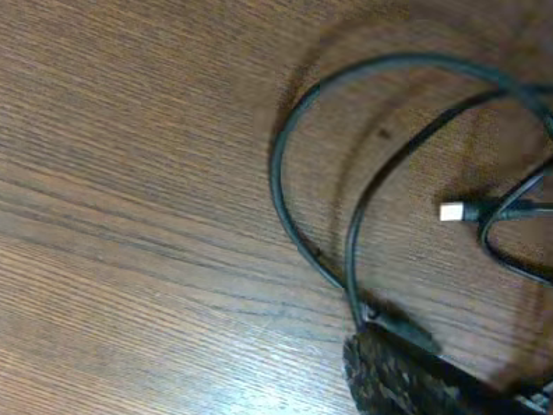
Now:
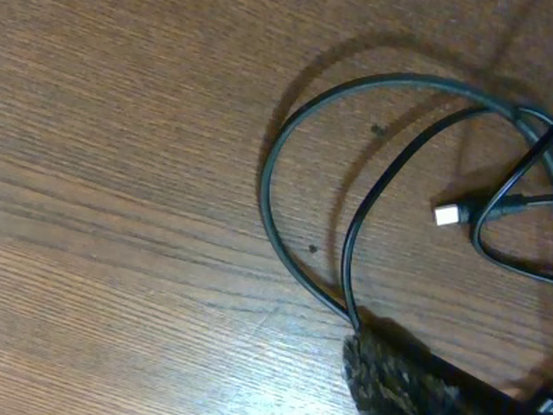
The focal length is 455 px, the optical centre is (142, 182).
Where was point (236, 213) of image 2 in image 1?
[243, 216]
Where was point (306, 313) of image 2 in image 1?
[311, 316]
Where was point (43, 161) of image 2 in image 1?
[51, 163]
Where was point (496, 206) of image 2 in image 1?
[506, 210]
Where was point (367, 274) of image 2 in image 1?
[372, 277]
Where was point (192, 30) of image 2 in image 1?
[200, 33]
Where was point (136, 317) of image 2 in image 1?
[141, 319]
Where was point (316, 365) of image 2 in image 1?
[320, 368]
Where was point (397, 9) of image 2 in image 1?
[405, 14]
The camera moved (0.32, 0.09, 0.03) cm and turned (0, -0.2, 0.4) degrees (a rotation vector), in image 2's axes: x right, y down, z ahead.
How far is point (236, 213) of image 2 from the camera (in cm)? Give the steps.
In image 1: (243, 216)
Lens distortion: small
With the camera's turn undone = (243, 216) rotated by (0, 0.2, -0.4) degrees = (245, 215)
Parallax in x = 245 - 236 = 9 px, too small to triangulate
Depth by eye ≈ 17.8 cm
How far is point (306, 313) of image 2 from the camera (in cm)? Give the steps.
In image 1: (311, 316)
Lens distortion: small
With the camera's turn undone = (311, 316) rotated by (0, 0.2, -0.4) degrees = (314, 315)
Parallax in x = 314 - 306 = 8 px, too small to triangulate
Depth by eye ≈ 18.8 cm
